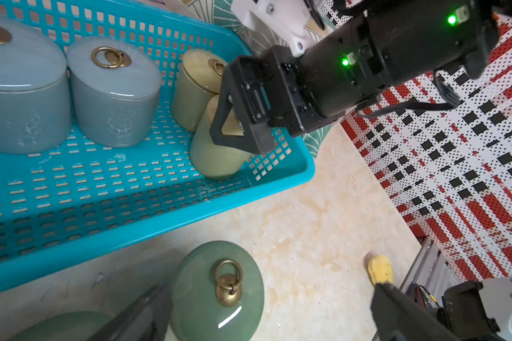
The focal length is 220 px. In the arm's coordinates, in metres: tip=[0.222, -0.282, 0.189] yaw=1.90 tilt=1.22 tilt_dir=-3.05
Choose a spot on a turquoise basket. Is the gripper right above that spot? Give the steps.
Turquoise basket: pixel (52, 208)
Where the gripper would land: (202, 320)
Gap right in the image: about -0.137 m
Gap up in the image: about 0.086 m
Image right, in the arm's axes = (cos(yaw), sin(yaw)) = (cos(1.90), sin(1.90)) = (-0.323, 0.946)
Image up, in the arm's axes = (-sin(yaw), cos(yaw)) = (-0.946, -0.323)
Move = gap right * image right + gap up * image up = -0.137 * (-0.323, 0.946) + 0.086 * (-0.946, -0.323) = (-0.037, -0.157) m
Goal = tip + move = (0.222, -0.282) + (-0.037, -0.157) = (0.185, -0.439) m
Length of the move = sqrt((-0.037)^2 + (-0.157)^2) = 0.161 m
Lined up (within 0.02 m)? 0.161 >= 0.02, so no
